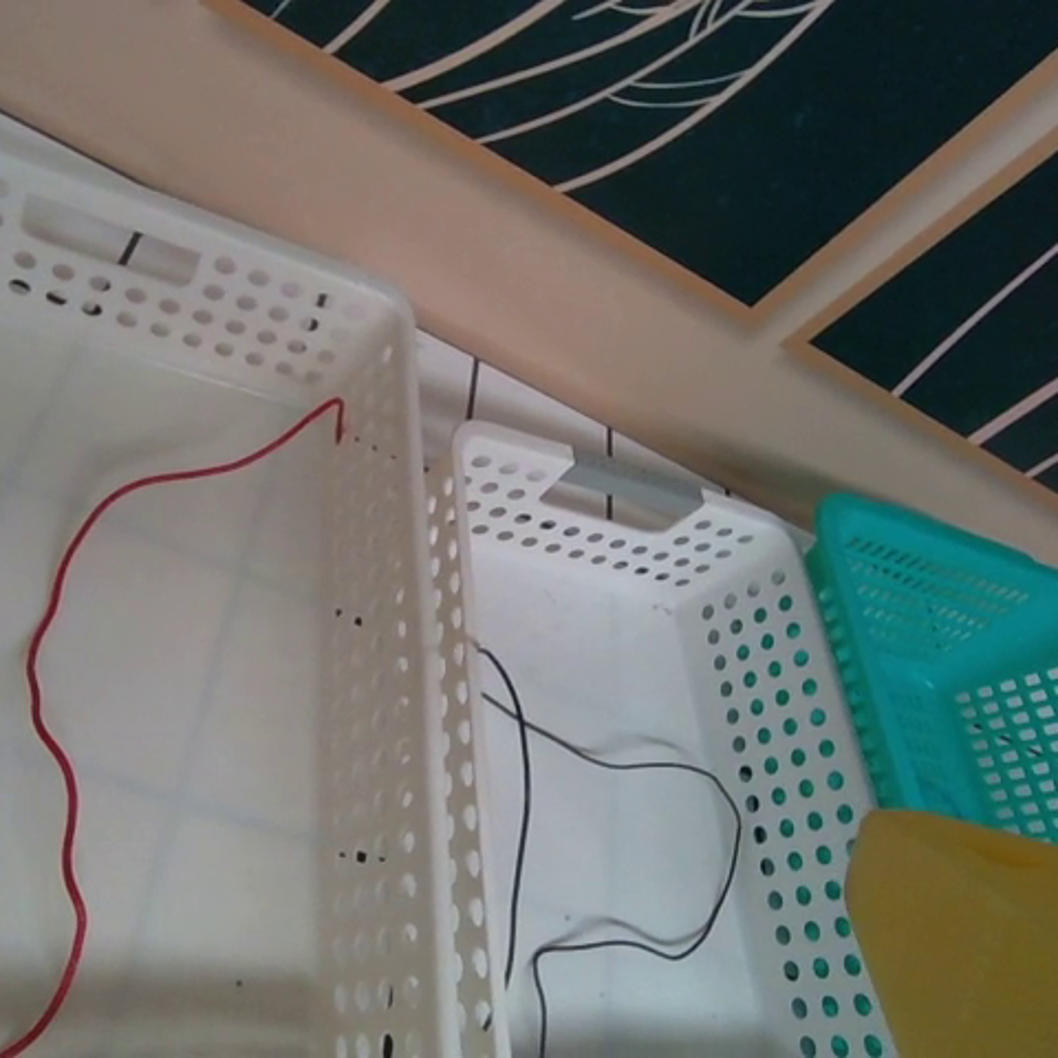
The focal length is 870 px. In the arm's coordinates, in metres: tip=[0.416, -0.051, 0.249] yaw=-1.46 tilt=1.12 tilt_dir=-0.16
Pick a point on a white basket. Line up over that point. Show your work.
White basket: pixel (677, 638)
Where the gripper would land: (34, 1017)
Error right in the image ≈ 0.296 m
Error up in the image ≈ 0.201 m
Image right, in the arm's axes = (cos(yaw), sin(yaw)) = (cos(-1.46), sin(-1.46)) = (0.111, -0.994)
Image up, in the arm's axes = (-sin(yaw), cos(yaw)) = (0.994, 0.111)
Move = error right · image right + error up · image up = 0.296 · (0.111, -0.994) + 0.201 · (0.994, 0.111) = (0.233, -0.272) m
Goal = tip + move = (0.416, -0.051) + (0.233, -0.272) = (0.649, -0.323) m
Length of the move = √(0.233² + (-0.272)²) = 0.358 m
Lined up before moving (within 0.02 m)? 0.358 ≥ 0.02, so no
